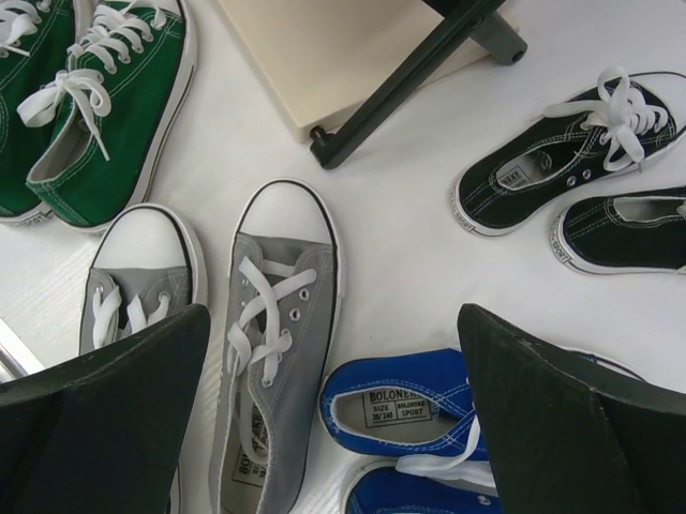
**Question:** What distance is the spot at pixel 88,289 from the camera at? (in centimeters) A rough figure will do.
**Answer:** 30

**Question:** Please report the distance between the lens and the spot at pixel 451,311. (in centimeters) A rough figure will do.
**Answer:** 35

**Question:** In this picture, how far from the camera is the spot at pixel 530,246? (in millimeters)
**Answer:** 367

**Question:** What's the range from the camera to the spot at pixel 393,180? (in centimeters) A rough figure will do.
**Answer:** 38

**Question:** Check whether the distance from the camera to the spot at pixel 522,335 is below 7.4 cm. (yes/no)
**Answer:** no

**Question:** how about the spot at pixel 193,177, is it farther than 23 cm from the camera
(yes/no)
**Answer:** yes

